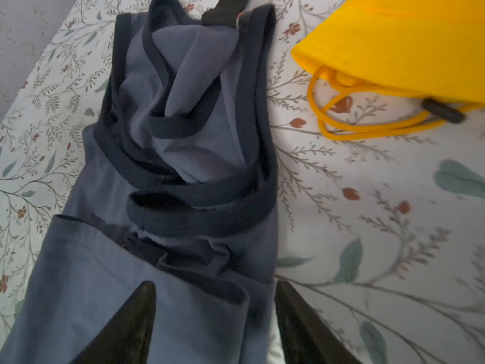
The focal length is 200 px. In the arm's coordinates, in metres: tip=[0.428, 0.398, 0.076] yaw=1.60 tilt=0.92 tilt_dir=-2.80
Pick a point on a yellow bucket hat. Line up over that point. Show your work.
Yellow bucket hat: at (418, 48)
Where the gripper would land: (239, 288)
Offset right in the image ≈ 0.124 m
Offset up in the image ≈ 0.130 m
Image right, in the arm's axes = (cos(yaw), sin(yaw)) = (cos(1.60), sin(1.60)) = (-0.029, 1.000)
Image up, in the arm's axes = (-sin(yaw), cos(yaw)) = (-1.000, -0.029)
Move = offset right * image right + offset up * image up = 0.124 * (-0.029, 1.000) + 0.130 * (-1.000, -0.029) = (-0.134, 0.120) m
New position = tip + move = (0.428, 0.398) + (-0.134, 0.120) = (0.294, 0.518) m
Length of the move = sqrt((-0.134)^2 + 0.120^2) = 0.180 m
Lined up to begin with (within 0.02 m)? 0.180 >= 0.02, so no
